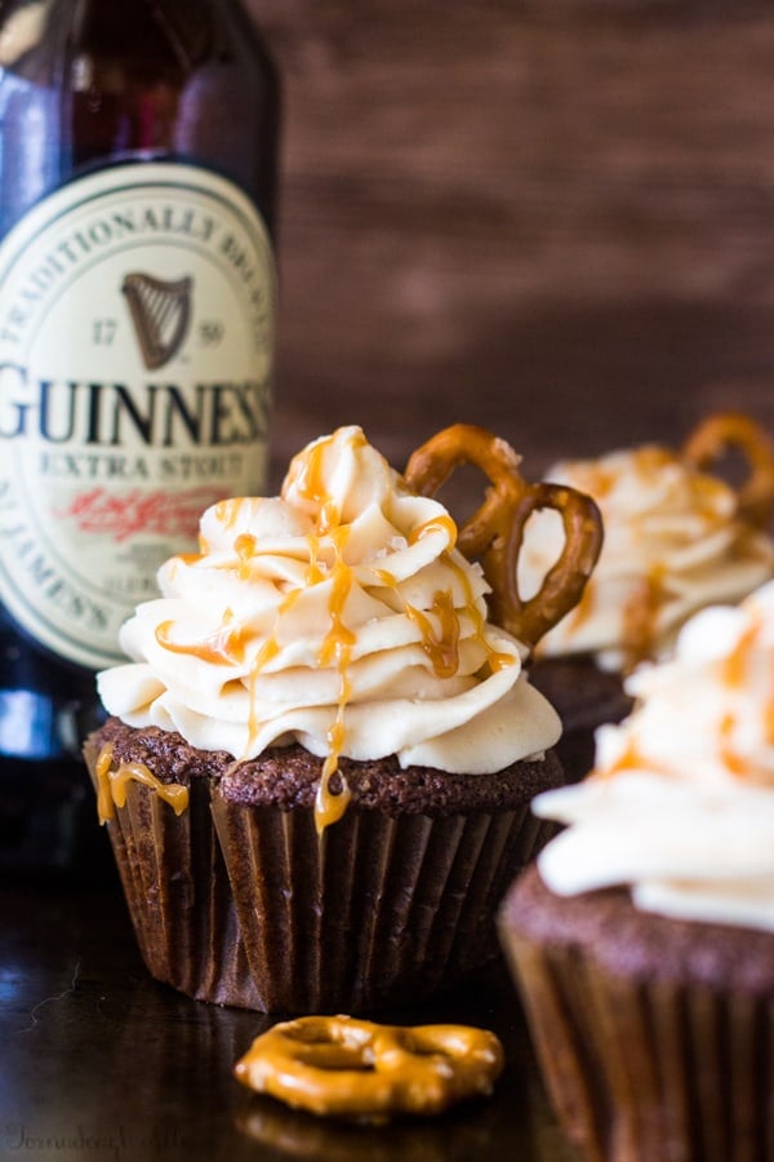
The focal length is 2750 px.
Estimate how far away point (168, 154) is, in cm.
49.9
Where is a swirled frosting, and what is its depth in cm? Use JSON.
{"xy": [330, 629], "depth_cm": 42.5}
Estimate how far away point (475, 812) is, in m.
0.428
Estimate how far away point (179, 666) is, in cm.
42.9
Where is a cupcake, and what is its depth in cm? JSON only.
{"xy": [323, 748], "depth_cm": 42.3}
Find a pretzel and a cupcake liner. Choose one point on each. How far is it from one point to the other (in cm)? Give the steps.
Pretzel: pixel (370, 1065), depth ≈ 39.9 cm
Cupcake liner: pixel (312, 897), depth ≈ 42.9 cm
Difference across the image ≈ 2.3 cm
Depth difference = 42.9 - 39.9 = 3.0 cm
Total distance = √(difference across the image² + depth difference²) = √(2.3² + 3.0²) = 3.8 cm
